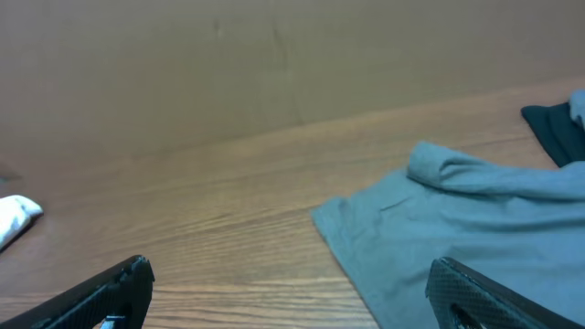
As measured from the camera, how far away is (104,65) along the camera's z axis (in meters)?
0.596

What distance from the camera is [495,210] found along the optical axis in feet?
1.053

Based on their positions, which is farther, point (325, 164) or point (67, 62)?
point (67, 62)

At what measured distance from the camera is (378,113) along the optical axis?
58.6 cm

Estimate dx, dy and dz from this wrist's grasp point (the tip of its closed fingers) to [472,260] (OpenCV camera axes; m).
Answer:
(0.179, 0.061, 0.194)

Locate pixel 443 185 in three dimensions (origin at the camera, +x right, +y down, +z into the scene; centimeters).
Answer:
(18.5, 2.6, 35.5)

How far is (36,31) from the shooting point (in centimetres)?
56.7

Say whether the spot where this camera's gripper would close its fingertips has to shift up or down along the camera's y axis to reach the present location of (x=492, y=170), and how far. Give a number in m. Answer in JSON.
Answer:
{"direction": "up", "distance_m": 0.027}

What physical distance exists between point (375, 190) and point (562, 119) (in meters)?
0.278

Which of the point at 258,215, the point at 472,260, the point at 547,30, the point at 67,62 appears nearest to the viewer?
the point at 472,260

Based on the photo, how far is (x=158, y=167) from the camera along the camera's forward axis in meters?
0.651

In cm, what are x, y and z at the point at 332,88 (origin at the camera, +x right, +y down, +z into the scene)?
(8.3, -14.7, 58.2)

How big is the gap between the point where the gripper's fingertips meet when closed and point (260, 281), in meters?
0.262

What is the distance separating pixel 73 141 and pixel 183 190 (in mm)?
396

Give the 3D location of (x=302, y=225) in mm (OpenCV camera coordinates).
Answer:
(16, 82, 392)

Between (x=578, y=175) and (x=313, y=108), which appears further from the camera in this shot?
(x=313, y=108)

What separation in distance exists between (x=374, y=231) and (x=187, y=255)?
9.76 inches

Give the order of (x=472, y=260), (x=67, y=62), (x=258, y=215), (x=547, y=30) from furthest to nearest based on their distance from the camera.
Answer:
(x=67, y=62) > (x=547, y=30) > (x=258, y=215) > (x=472, y=260)

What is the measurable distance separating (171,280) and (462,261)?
336 millimetres

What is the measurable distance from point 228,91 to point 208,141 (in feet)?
0.454

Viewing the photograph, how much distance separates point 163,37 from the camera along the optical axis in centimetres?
55.2

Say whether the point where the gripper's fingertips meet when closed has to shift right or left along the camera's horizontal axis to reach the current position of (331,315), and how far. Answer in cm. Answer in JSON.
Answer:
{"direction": "right", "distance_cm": 4.0}

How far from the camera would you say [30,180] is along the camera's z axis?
0.805 m

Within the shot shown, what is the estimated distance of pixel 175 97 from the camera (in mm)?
625

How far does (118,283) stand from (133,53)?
61.4cm

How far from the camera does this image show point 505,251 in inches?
11.24

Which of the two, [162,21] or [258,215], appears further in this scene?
[162,21]
